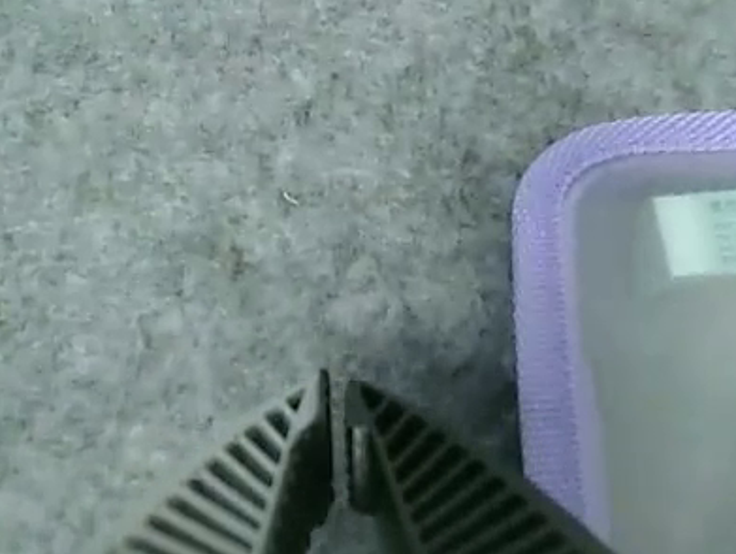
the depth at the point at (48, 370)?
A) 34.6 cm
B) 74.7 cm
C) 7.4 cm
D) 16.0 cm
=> D
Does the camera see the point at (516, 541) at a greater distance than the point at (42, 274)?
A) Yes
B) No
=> B
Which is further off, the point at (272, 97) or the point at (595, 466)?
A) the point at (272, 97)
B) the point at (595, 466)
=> A
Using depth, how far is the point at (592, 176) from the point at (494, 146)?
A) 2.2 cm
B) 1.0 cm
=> A
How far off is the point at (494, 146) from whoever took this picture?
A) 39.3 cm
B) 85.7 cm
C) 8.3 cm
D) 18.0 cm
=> D
